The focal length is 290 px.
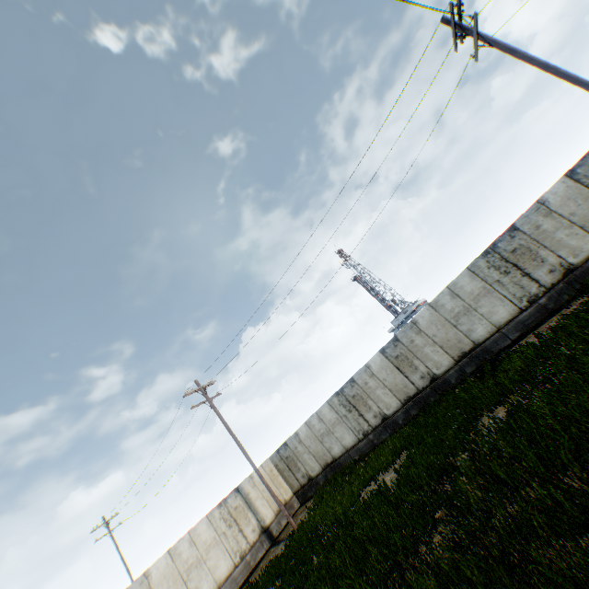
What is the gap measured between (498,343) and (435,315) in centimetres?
285

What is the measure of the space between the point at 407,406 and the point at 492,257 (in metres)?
8.60

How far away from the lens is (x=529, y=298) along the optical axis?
1273 centimetres

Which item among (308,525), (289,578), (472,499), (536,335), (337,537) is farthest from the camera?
(308,525)

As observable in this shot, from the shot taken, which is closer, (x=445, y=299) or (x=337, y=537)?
(x=337, y=537)

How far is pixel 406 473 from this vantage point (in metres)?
9.68

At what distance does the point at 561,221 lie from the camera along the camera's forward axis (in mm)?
11969

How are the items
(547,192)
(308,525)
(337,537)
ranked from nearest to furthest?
(337,537)
(547,192)
(308,525)

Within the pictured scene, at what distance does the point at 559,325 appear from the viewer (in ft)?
36.2

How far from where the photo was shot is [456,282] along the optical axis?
14.1 metres

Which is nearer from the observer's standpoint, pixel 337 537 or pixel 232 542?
pixel 337 537

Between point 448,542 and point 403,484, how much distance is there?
3.78 m

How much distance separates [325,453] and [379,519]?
36.8 feet

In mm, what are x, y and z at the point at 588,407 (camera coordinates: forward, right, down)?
(5488, 5480, 2101)

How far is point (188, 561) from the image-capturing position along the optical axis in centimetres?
1459

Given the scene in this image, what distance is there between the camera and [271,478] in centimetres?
2041

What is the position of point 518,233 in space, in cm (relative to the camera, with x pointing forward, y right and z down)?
(1273, 969, -265)

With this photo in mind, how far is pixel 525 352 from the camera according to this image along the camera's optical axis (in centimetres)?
1002

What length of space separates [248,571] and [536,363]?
17.3m

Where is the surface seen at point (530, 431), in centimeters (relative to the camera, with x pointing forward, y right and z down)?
(640, 513, 297)

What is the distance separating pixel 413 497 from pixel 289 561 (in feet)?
26.5

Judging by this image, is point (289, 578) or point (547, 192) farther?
point (547, 192)

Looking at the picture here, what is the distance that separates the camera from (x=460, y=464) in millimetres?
7605
